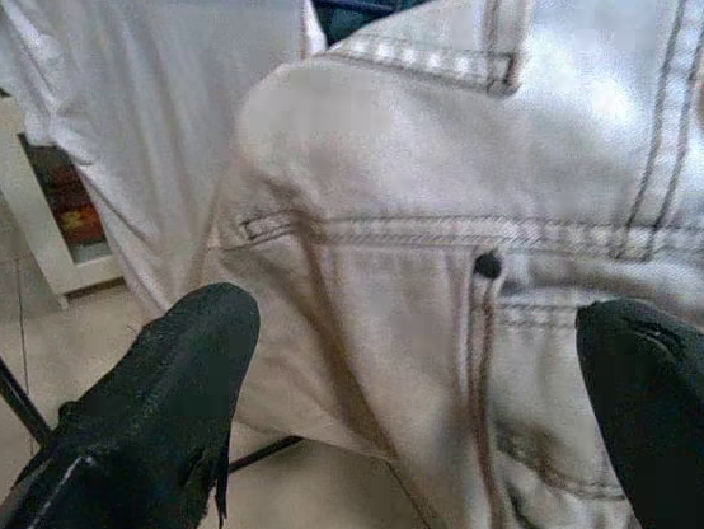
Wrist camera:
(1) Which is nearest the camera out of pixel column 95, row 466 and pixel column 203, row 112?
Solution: Closer: pixel column 95, row 466
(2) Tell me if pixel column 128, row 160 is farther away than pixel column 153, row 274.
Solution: no
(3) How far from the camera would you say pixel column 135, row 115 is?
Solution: Estimated at 0.579 meters.
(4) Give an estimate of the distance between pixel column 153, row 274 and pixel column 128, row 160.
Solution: Approximately 0.194 meters.
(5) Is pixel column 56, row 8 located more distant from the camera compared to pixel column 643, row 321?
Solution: yes
